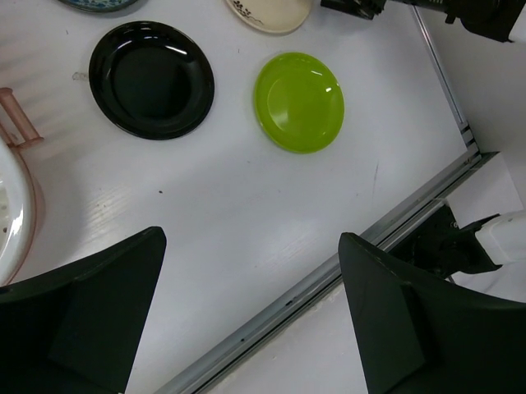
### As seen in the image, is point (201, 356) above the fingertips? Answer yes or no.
No.

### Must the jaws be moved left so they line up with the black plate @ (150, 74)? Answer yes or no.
Yes

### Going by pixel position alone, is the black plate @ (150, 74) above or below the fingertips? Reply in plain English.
In the 2D image, the black plate @ (150, 74) is above the fingertips.

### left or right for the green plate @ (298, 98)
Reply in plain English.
In this image, the green plate @ (298, 98) sits on the gripper's right.

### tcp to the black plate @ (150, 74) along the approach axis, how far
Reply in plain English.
Only counting the approach direction, the black plate @ (150, 74) is forward of the fingertip plane by 11.8 inches.

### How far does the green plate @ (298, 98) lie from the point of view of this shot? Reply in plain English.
The green plate @ (298, 98) sits 19.3 inches from the camera.

